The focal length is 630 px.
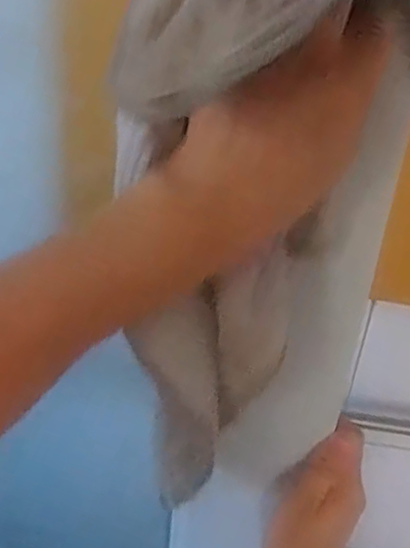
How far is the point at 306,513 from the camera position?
1.256 feet

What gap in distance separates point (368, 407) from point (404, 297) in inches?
5.02

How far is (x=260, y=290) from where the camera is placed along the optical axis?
1.034 ft

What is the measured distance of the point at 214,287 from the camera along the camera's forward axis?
1.063 ft

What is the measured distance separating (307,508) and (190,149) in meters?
0.238

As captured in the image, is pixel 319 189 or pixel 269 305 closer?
pixel 319 189

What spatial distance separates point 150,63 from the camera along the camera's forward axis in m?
0.230

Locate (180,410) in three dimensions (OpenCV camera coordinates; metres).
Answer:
(-0.013, 0.078, 0.362)

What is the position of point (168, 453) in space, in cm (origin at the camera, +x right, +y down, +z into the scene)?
(-2.1, 10.9, 38.4)

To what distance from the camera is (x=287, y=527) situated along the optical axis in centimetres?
38.4

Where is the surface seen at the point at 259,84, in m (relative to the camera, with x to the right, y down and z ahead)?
(0.022, -0.074, 0.247)

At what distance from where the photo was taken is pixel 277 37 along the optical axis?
0.207 metres

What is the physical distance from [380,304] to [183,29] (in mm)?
319

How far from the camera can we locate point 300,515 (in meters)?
0.383

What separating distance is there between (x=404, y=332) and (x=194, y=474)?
0.726 ft

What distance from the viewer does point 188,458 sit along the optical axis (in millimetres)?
373

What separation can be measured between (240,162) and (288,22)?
6.4cm

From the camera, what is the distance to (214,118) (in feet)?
0.863

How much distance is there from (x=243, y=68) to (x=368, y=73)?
5.8cm
